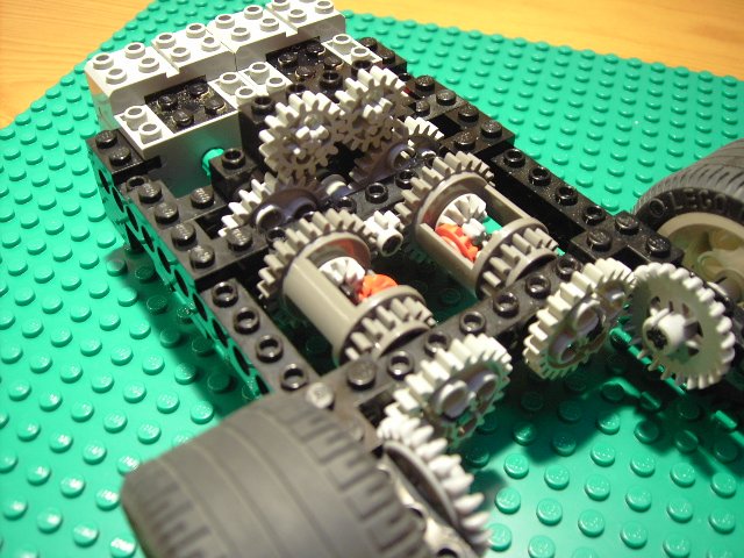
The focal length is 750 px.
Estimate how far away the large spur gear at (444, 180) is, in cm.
16.5
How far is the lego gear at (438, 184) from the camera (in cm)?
16.5
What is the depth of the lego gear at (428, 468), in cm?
11.5
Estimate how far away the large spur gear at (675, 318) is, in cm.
14.4
